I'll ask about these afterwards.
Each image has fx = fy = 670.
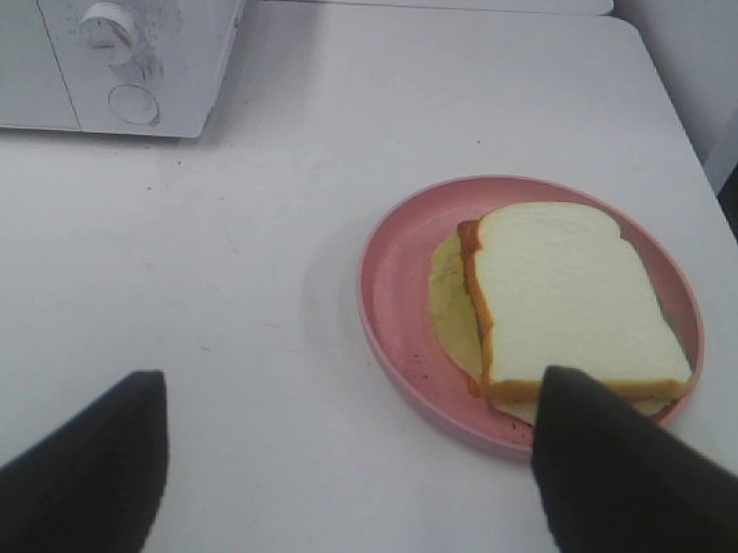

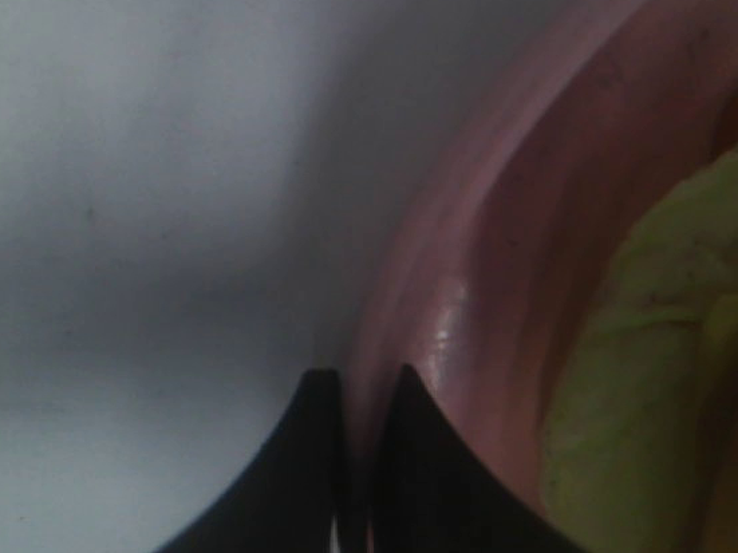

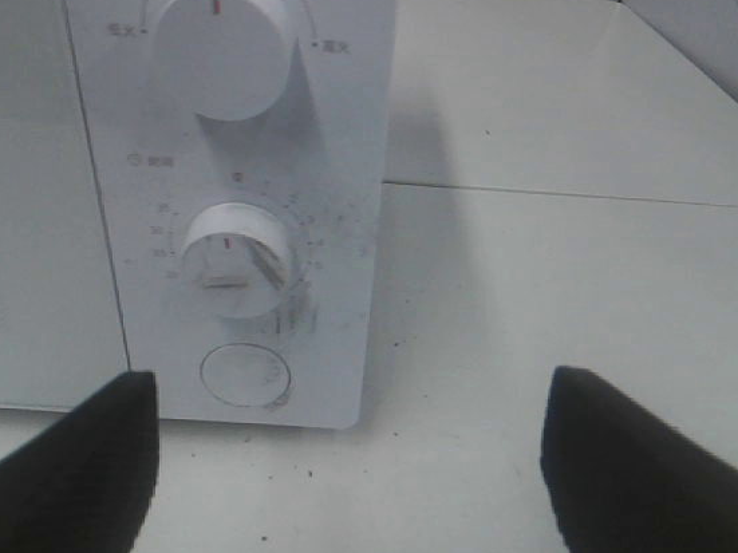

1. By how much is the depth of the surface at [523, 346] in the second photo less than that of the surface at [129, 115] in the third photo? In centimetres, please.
9.0 cm
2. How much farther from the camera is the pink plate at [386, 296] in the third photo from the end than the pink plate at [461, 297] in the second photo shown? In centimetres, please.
32.4 cm
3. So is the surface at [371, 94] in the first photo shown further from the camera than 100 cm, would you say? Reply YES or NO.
NO
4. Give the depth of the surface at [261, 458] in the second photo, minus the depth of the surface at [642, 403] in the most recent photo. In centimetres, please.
-25.6 cm
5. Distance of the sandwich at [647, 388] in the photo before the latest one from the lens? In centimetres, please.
11.3 cm
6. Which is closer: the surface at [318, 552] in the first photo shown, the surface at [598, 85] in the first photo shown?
the surface at [318, 552] in the first photo shown
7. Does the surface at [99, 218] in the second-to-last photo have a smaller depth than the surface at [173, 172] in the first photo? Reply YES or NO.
YES
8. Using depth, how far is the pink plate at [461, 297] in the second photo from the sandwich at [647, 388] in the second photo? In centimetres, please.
3.4 cm
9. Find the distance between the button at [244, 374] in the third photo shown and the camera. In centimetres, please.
26.9 cm
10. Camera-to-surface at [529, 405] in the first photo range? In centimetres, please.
37.2 cm
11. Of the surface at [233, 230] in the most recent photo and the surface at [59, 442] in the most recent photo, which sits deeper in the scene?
the surface at [233, 230] in the most recent photo
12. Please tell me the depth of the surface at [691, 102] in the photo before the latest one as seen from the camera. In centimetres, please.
10.5 cm
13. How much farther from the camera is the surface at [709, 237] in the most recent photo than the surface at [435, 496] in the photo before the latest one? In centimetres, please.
40.1 cm
